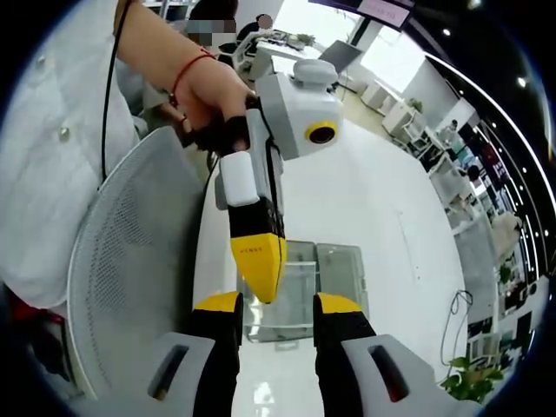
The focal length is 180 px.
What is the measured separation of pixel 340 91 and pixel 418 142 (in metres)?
2.175

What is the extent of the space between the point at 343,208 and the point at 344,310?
38.6 cm

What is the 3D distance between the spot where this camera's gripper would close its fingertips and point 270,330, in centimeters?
17.5

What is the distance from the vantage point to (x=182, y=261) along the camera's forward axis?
0.268 meters

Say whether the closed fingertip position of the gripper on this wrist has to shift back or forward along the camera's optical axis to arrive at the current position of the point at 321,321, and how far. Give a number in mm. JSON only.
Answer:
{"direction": "back", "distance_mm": 49}

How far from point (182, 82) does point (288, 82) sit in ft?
0.350

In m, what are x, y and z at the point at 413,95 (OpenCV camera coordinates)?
(3.845, -3.353, 3.343)

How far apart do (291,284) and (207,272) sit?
5.66 inches

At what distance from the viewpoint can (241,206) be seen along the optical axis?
107 millimetres

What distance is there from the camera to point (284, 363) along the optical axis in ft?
0.747

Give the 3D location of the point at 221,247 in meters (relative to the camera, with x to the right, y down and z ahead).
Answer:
(-0.096, 0.058, 0.298)

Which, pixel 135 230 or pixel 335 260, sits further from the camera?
pixel 335 260

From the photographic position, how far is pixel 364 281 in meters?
0.317

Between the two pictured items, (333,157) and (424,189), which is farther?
(424,189)

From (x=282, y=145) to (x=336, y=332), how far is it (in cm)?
14.1

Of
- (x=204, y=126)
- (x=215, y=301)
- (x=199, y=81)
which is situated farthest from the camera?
(x=204, y=126)

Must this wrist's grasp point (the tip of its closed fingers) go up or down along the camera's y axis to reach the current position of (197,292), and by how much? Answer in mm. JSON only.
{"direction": "down", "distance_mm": 62}

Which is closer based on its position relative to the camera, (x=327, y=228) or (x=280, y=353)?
(x=280, y=353)

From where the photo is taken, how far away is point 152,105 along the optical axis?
1.759 feet

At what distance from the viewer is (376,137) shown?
2.591 ft

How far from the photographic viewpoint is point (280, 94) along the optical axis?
0.111 m

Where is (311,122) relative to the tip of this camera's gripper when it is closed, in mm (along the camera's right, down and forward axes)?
(21, -129, 0)

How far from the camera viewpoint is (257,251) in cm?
10.6

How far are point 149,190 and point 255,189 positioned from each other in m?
0.195

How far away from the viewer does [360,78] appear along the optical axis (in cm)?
346.7

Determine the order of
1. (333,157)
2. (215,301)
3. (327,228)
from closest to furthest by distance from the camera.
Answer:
(215,301) < (327,228) < (333,157)

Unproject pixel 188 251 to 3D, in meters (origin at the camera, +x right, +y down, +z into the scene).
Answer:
(-0.156, 0.067, 0.289)
